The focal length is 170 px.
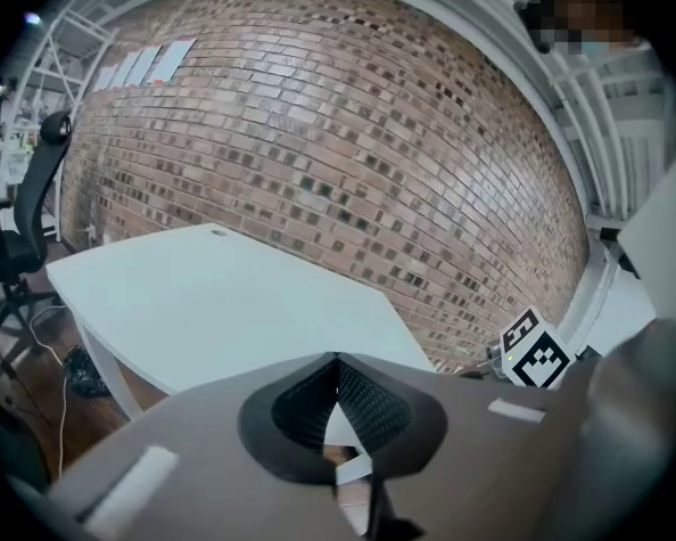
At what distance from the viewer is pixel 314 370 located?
0.289ft

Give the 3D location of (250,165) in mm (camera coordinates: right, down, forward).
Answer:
(-335, -406, 555)

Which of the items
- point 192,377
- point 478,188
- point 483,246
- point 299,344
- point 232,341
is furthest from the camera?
point 483,246

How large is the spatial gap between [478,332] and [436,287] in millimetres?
599

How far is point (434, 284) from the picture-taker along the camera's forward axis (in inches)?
31.29

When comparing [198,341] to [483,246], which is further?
[483,246]

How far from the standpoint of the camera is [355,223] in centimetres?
66.9

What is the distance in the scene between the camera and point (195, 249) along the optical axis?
35.9cm

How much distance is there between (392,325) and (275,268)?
39.0 centimetres

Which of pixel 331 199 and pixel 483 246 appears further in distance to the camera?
pixel 483 246

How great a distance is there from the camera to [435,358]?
97.9 centimetres

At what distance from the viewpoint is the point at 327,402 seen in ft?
0.306

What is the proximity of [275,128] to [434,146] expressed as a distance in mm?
655

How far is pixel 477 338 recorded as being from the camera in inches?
38.64

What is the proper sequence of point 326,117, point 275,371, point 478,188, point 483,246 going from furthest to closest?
point 483,246
point 478,188
point 326,117
point 275,371

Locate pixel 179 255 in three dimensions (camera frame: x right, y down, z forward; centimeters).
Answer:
(-35.9, -3.2, 30.2)

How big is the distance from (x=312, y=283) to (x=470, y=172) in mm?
876

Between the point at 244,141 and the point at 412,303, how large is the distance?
1.040 meters

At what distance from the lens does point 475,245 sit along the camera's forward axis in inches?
29.55

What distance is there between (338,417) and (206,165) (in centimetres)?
88.8

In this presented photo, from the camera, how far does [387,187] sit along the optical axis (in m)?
0.632

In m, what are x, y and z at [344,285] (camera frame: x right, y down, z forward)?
(0.023, 0.055, 0.636)
